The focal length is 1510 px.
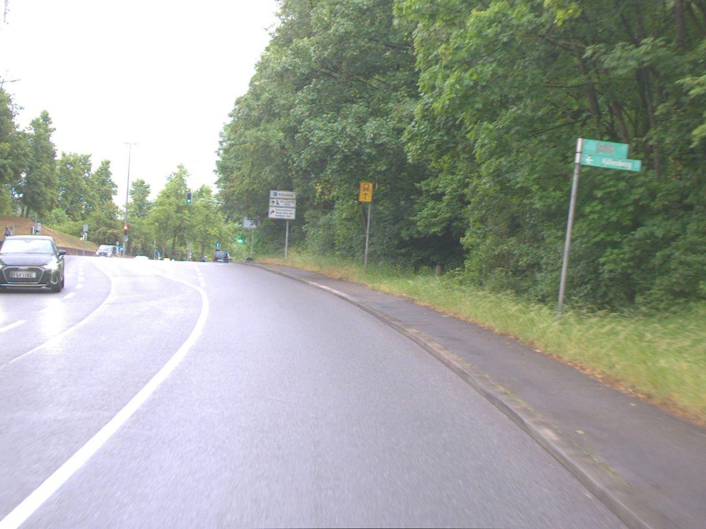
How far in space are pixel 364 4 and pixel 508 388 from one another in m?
36.1

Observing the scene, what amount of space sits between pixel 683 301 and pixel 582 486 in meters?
15.3

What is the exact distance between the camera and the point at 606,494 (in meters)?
8.98

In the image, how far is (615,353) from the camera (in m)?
15.5

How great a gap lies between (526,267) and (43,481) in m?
23.8

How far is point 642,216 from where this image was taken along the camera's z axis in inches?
986

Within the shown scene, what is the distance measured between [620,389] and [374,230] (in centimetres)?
4369

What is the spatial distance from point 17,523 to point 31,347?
40.4 ft

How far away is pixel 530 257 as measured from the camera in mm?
31544

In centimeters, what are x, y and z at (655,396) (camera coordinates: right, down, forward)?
(276, 119, 1376)

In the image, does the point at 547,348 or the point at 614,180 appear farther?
the point at 614,180

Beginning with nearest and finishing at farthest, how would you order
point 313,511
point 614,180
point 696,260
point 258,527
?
1. point 258,527
2. point 313,511
3. point 696,260
4. point 614,180

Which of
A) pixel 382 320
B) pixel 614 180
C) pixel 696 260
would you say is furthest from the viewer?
pixel 382 320

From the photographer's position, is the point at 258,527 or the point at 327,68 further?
the point at 327,68

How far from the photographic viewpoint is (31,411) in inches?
515

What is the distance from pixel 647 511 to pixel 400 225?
4391cm

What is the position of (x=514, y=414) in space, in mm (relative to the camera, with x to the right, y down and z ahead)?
(1387, 1280, 12971)

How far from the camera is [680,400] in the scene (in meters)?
13.0

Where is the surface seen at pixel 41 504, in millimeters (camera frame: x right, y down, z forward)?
(-1779, 1362, 8661)

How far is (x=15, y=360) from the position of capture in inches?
716

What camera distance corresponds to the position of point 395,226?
171 ft

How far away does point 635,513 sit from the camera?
819cm
